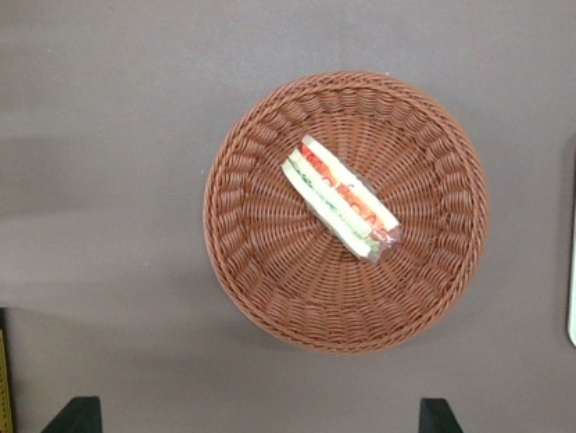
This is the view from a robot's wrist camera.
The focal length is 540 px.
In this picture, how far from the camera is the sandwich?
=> 20.2 in
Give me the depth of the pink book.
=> Not in frame
